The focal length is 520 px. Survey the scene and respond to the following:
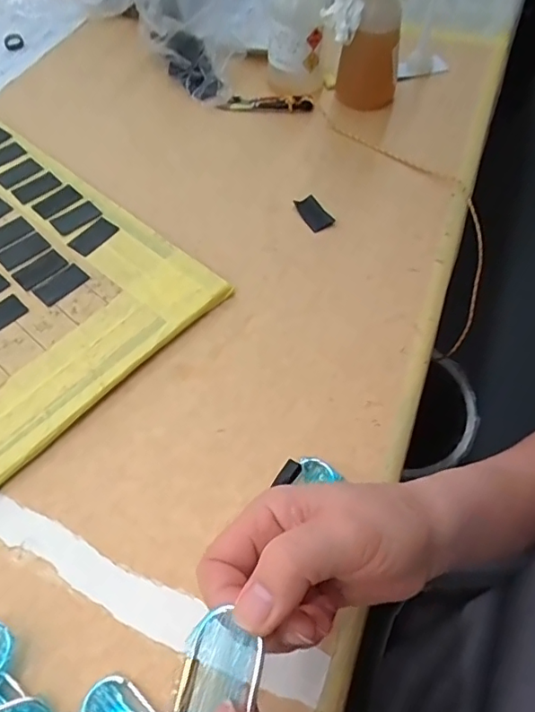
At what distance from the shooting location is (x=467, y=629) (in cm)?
35.8

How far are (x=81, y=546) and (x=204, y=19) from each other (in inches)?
25.48

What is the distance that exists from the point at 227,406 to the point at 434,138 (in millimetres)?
472

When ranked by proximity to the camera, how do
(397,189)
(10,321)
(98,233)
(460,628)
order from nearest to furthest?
(460,628) → (10,321) → (98,233) → (397,189)

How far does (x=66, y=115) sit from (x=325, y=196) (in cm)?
30.3

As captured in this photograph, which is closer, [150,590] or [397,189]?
[150,590]

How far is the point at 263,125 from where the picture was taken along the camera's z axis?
0.552m

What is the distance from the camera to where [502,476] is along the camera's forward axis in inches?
11.65

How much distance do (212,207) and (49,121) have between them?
0.723ft

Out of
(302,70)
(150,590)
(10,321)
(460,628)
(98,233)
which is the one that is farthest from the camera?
(302,70)

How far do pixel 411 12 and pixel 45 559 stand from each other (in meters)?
0.744

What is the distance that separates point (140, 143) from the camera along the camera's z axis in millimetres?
546

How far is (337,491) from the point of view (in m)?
0.253

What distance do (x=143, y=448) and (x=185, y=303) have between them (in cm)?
12.1

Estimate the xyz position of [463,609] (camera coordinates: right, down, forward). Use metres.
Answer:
(0.138, 0.178, 0.364)

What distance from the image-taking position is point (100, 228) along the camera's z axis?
0.468 meters

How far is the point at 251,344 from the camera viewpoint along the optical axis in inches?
16.30

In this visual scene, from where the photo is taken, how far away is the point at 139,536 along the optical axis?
1.081ft

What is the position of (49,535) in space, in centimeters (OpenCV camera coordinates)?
(-13.9, 11.5, 33.0)

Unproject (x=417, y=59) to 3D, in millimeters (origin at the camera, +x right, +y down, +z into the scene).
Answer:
(188, -371, 648)

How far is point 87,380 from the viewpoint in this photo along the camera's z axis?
38.0 cm

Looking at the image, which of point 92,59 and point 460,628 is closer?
point 460,628

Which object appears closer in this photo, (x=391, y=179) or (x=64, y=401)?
(x=64, y=401)
